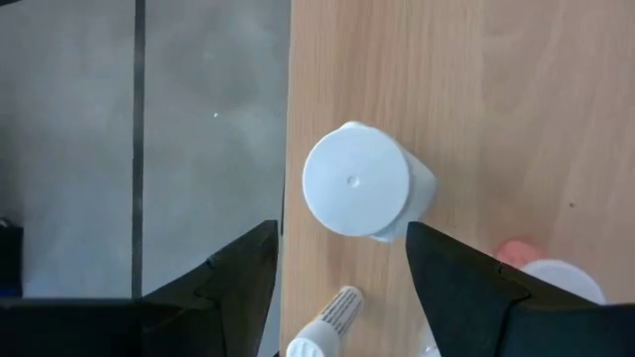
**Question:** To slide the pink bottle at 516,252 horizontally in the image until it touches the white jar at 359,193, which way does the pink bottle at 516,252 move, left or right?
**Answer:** left

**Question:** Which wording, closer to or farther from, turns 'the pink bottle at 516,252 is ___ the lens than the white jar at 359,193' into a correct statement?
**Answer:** farther from

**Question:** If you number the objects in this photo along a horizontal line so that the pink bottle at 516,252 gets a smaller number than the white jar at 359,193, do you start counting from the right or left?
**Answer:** right

